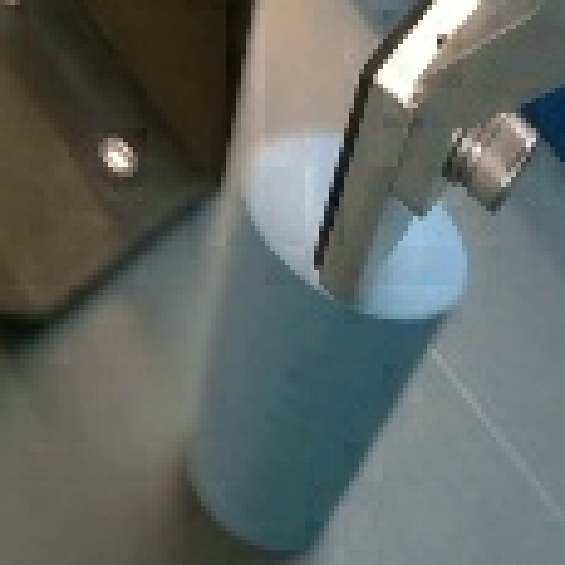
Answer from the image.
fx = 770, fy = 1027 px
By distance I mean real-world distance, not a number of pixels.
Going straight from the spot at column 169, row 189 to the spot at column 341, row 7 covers 11 centimeters.
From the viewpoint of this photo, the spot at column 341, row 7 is 32 centimeters away.
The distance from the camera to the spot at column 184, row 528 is 22 centimeters.
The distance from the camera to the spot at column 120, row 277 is 25 centimeters.
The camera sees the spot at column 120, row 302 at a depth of 24 centimeters.
